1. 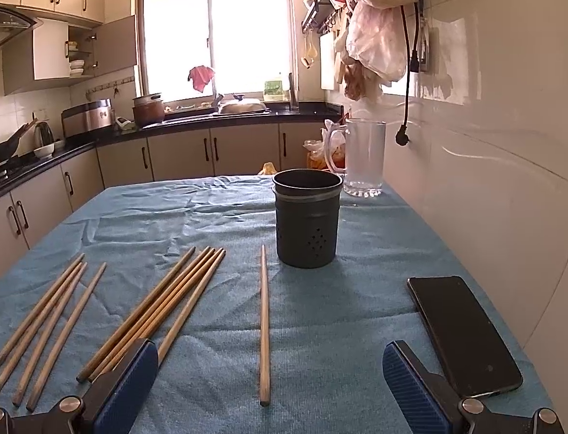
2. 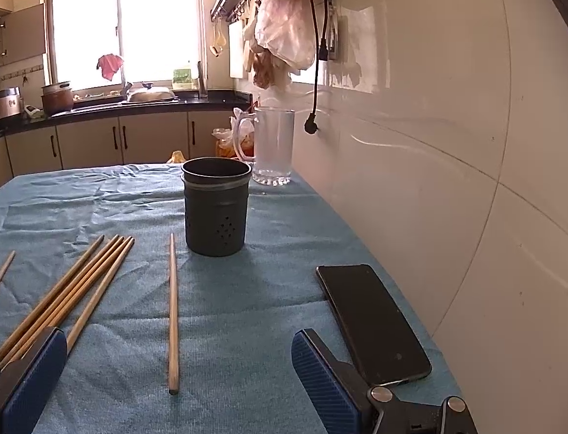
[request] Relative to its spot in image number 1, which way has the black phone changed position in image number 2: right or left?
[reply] Left.
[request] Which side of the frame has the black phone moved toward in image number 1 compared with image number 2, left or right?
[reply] Right.
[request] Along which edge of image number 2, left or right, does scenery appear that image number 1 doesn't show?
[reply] Right.
